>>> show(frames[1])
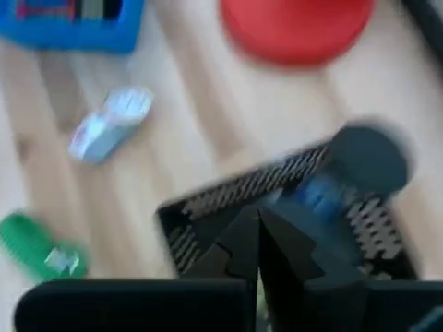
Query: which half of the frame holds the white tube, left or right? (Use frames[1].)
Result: Left.
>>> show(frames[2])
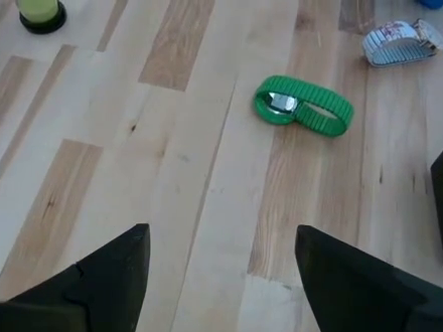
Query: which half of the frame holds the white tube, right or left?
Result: Right.
